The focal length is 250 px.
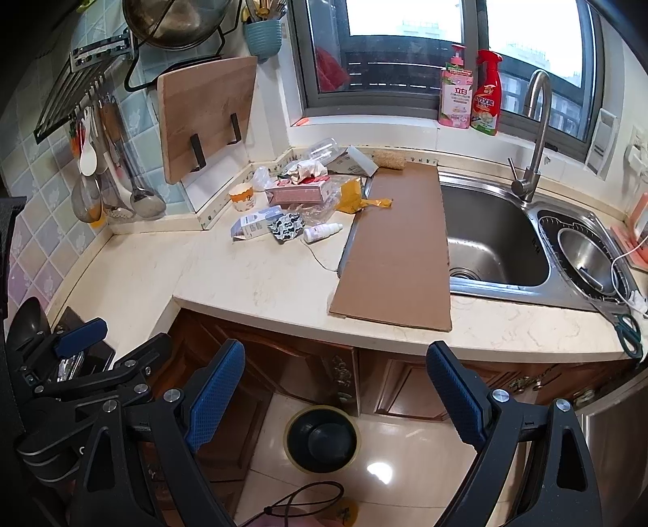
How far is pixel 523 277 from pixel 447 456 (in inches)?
28.73

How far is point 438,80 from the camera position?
589 millimetres

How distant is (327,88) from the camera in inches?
27.75

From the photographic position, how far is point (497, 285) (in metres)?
0.353

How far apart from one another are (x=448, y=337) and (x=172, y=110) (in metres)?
0.569

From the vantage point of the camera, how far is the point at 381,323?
0.330 m

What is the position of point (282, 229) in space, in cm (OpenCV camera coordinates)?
(-9.7, -8.4, 45.0)

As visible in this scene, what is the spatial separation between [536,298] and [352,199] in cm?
39.8

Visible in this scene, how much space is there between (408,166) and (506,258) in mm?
405

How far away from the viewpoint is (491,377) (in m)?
0.387

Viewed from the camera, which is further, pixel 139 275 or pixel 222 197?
pixel 222 197

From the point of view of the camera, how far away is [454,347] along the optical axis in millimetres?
298

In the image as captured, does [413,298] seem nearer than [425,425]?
Yes

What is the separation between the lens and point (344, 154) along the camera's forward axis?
1.833 feet

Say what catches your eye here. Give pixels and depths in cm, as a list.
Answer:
- black bin (321, 439): 81.0 cm
- steel sink (494, 243): 66.4 cm
- blue-white carton (252, 223): 45.7 cm
- pink box (297, 193): 48.7 cm
- long flat cardboard sheet (401, 243): 42.1 cm
- small white bottle (322, 232): 44.6 cm

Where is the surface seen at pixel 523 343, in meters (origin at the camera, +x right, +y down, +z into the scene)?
(0.277, 0.100, 0.281)

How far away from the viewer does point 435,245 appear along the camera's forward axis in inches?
16.23

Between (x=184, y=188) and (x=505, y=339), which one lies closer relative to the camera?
(x=505, y=339)
